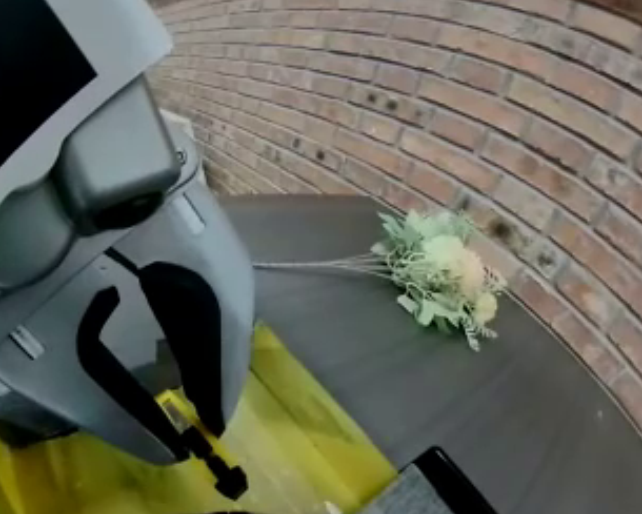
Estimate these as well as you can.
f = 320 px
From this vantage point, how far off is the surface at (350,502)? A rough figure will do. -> 0.17 m.
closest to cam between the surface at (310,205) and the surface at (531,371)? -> The surface at (531,371).
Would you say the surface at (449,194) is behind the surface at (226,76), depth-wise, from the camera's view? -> No.
